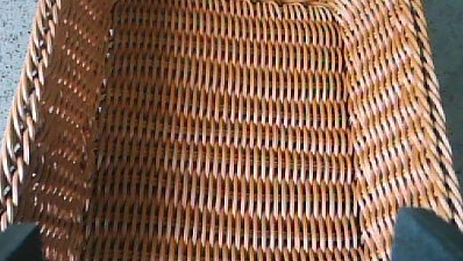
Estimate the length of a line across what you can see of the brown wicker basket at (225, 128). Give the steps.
True size ≈ 24.0 cm
Edge pixels: (1, 152), (449, 157)
Apparent size = √((449 - 1)² + (157 - 152)²) = 448 px
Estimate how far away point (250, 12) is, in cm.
42.7
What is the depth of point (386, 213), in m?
0.339
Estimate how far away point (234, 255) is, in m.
0.333
